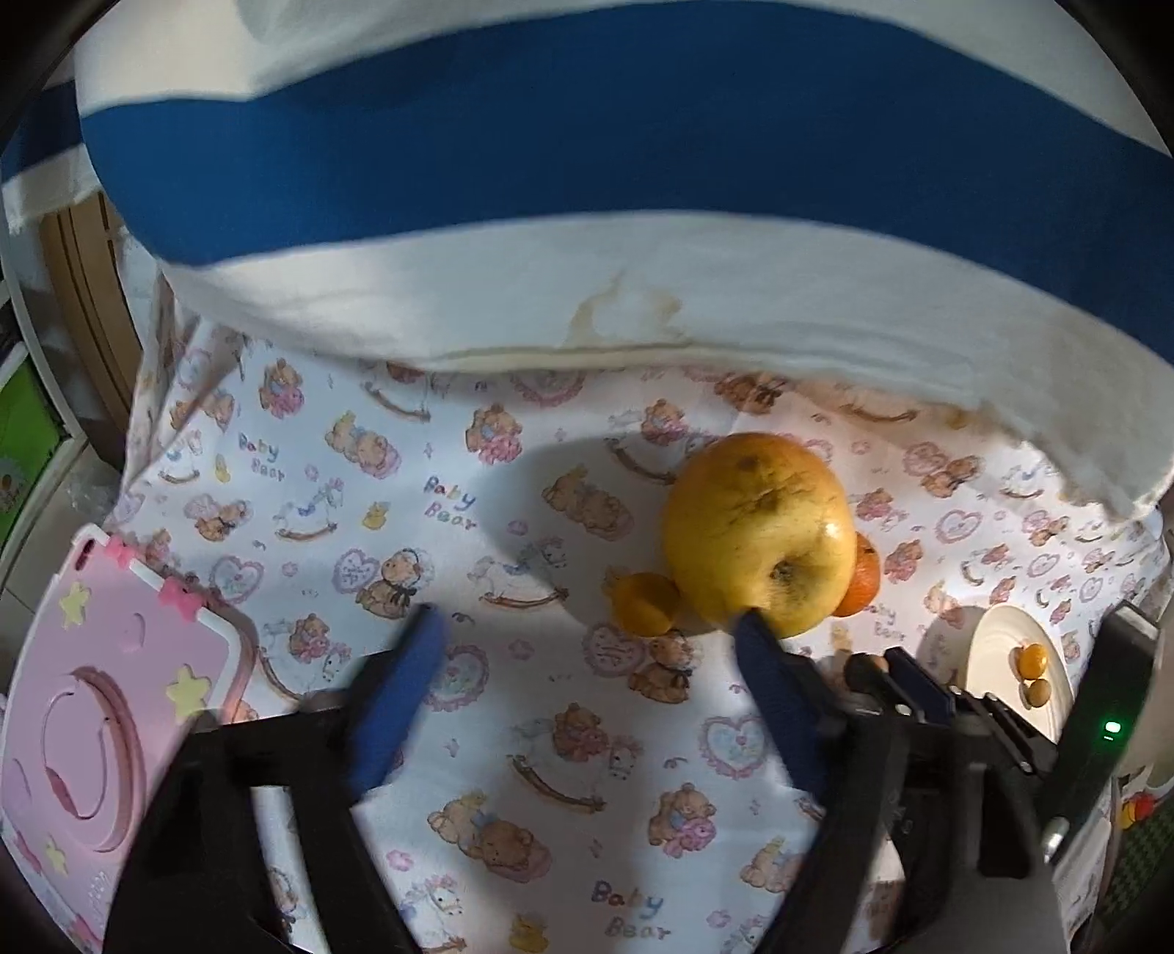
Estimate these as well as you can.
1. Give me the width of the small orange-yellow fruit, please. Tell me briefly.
The small orange-yellow fruit: about 1.2 inches.
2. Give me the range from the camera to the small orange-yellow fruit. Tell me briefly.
7.3 inches, roughly.
